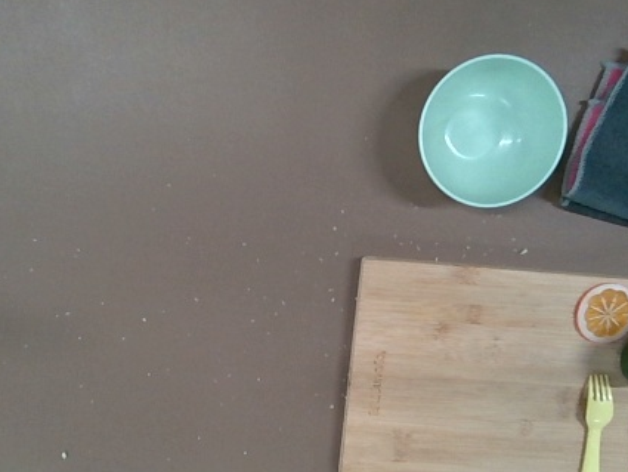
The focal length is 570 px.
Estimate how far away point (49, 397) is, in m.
0.57
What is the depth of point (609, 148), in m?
0.49
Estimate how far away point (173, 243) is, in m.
0.54
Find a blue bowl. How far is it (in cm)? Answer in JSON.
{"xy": [492, 125], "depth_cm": 49.3}
